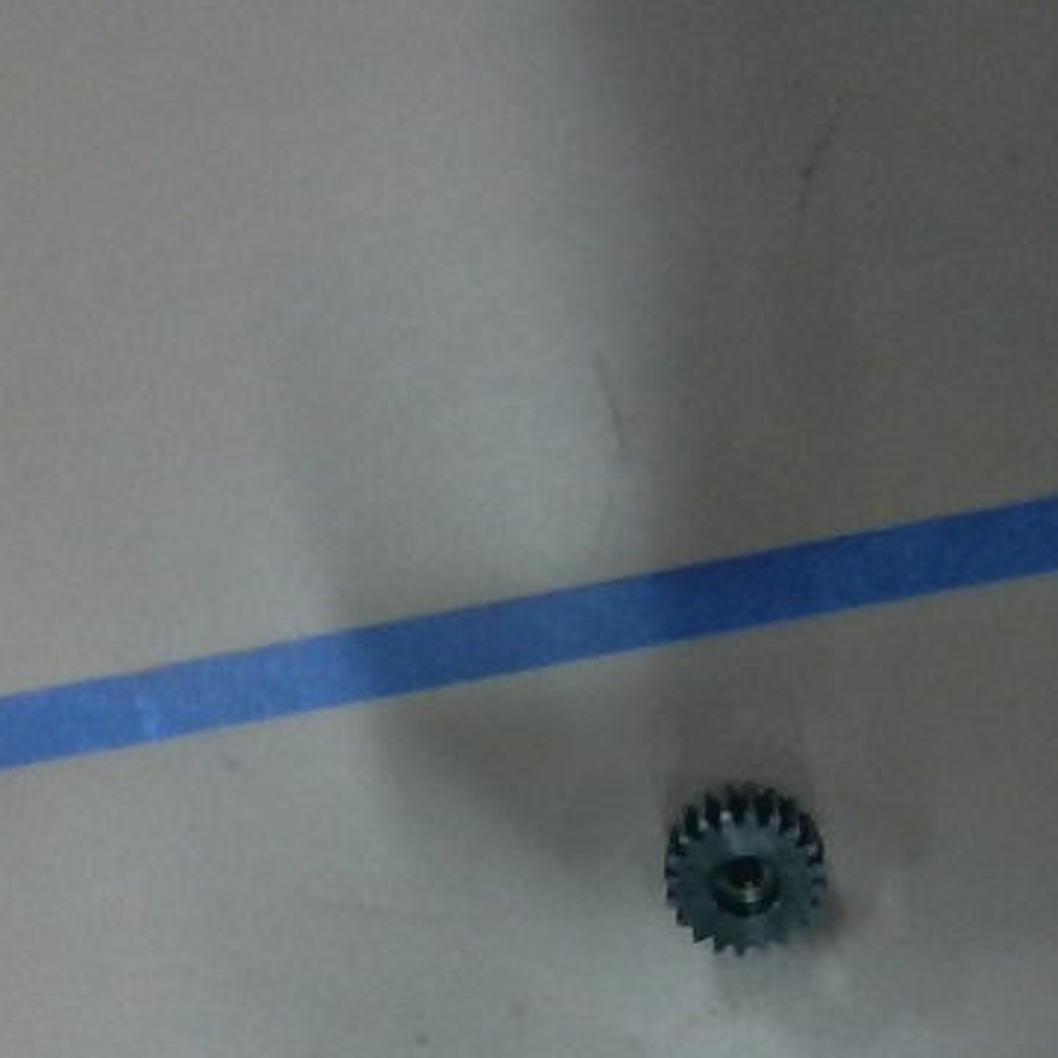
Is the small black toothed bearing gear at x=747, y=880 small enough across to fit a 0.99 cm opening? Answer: No
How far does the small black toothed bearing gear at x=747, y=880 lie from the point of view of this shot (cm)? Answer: About 18.5 cm
